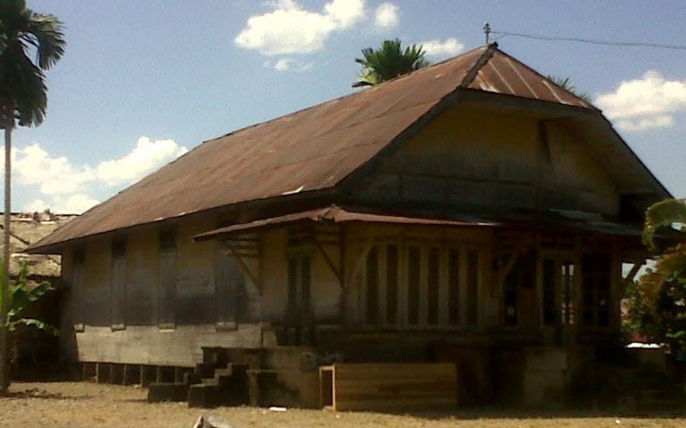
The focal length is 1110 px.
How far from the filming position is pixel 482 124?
794 inches

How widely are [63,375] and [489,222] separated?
15.3 metres

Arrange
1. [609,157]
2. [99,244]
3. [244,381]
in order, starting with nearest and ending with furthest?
[244,381]
[609,157]
[99,244]

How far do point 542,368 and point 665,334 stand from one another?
18.8ft

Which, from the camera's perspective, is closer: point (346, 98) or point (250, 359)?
point (250, 359)

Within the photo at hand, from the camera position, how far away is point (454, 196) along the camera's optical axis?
19.7 meters

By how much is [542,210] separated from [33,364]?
49.5 feet

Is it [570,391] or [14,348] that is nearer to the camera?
[570,391]

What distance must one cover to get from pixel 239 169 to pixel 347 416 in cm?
878

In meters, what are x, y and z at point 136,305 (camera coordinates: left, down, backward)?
(4.66, 2.07, -25.14)

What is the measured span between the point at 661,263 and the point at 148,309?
37.5 ft

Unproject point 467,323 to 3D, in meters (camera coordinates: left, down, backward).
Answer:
(-2.16, 1.89, -19.25)

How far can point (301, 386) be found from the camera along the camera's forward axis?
17.0 m

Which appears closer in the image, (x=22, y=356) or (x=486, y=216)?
(x=486, y=216)

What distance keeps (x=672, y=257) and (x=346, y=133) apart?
20.3 feet

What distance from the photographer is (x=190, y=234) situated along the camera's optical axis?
22.7 m

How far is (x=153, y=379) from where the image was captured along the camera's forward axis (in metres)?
24.5

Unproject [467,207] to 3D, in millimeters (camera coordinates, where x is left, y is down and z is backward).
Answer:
(-2196, -124, -19703)

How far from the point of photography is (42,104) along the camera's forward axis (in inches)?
894

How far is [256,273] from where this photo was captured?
797 inches

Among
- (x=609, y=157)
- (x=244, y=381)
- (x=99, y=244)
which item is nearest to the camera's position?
(x=244, y=381)

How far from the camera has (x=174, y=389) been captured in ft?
62.0

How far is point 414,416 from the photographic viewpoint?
15.7 metres
